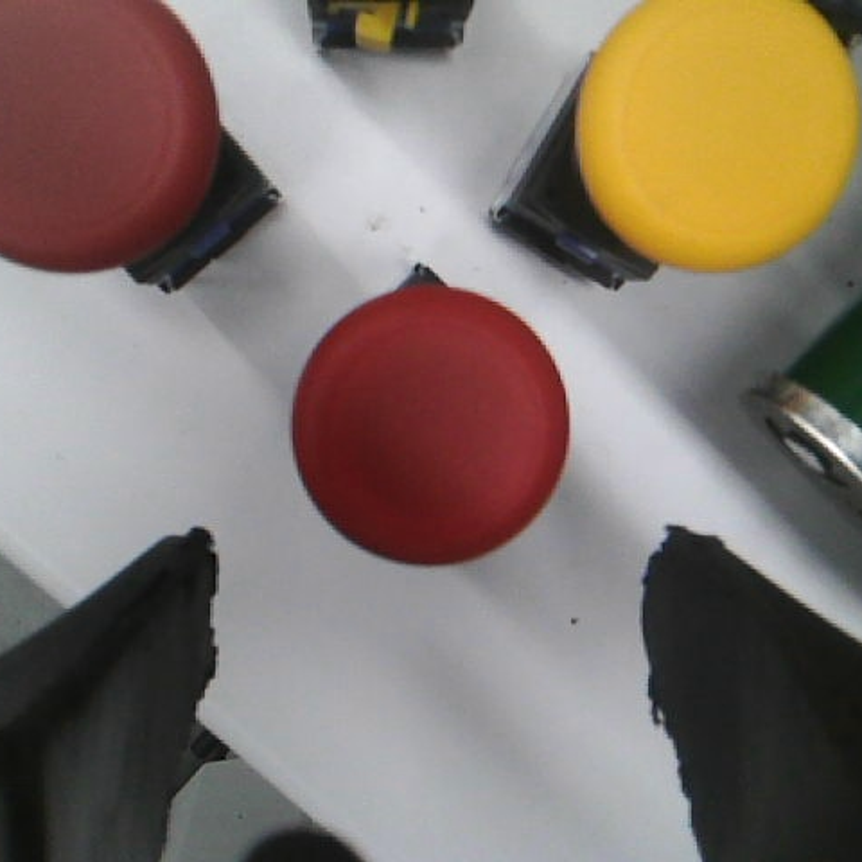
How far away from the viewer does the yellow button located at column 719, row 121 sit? Looks like 11.6 cm.
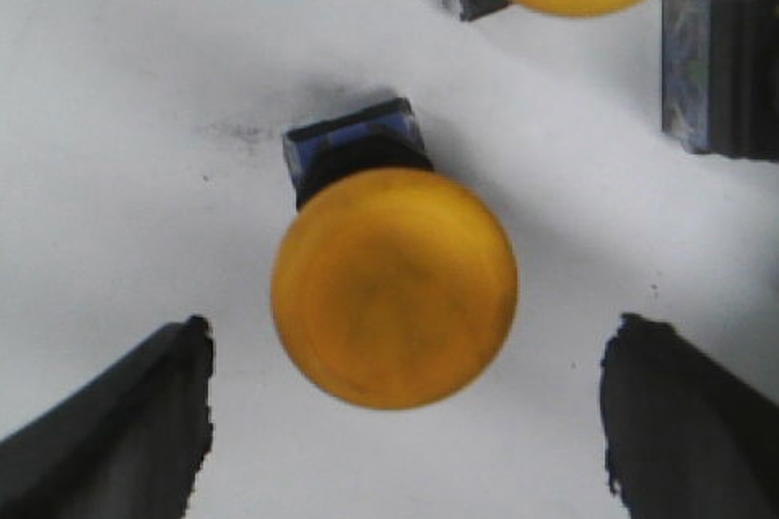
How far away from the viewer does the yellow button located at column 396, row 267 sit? Looks like 11.9 cm.
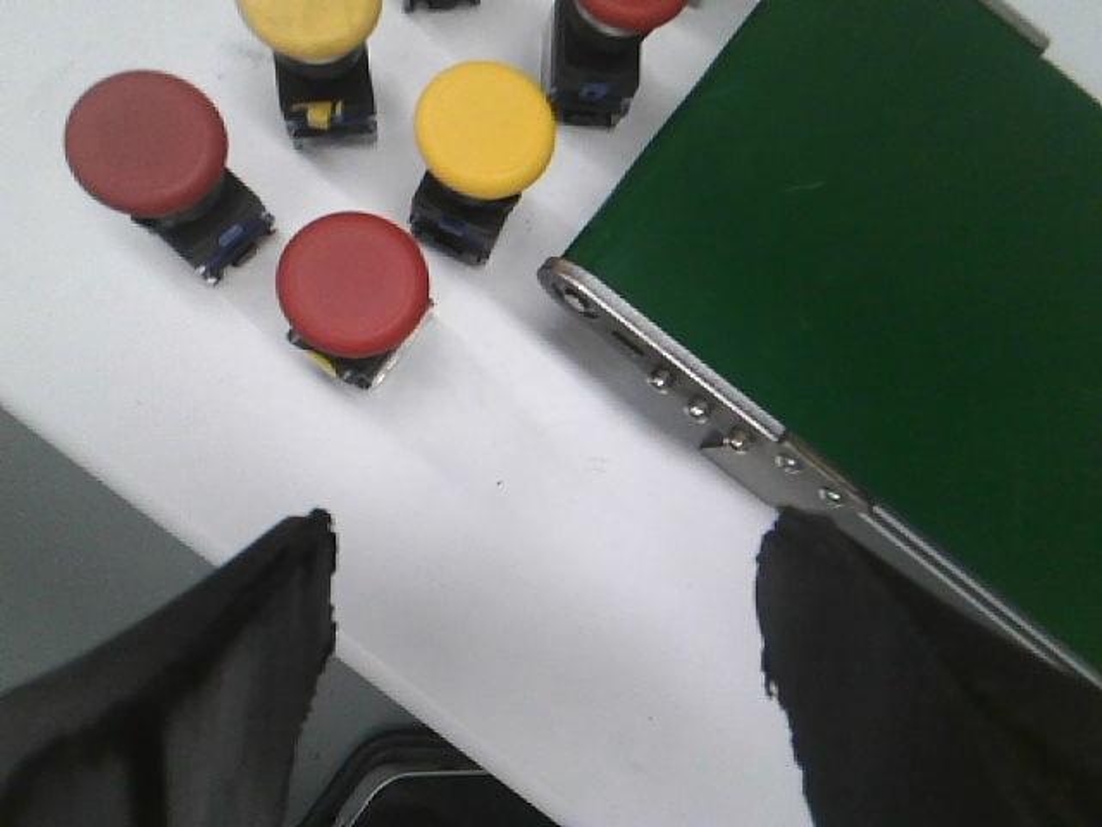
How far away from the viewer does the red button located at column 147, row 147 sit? Looks like 21.1 cm.
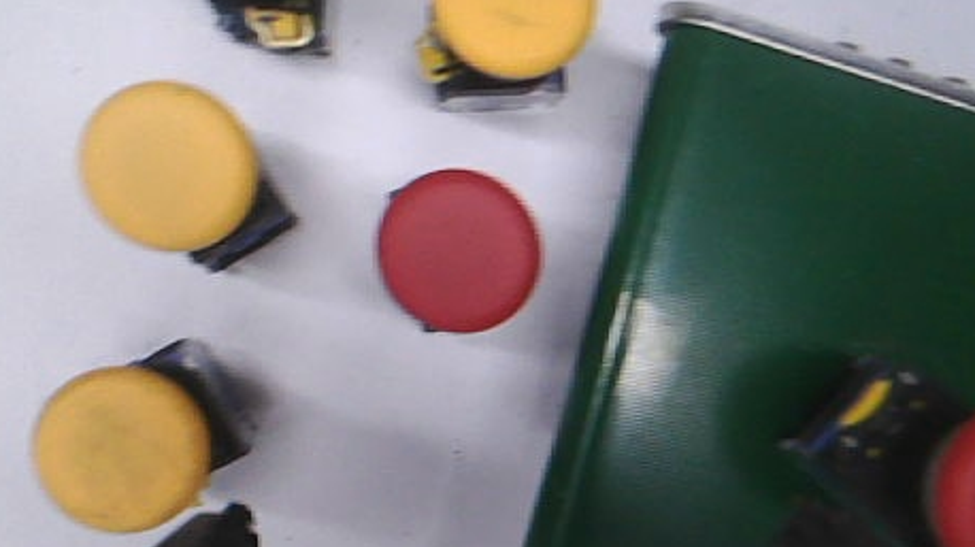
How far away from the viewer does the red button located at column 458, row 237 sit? Looks like 23.8 cm.
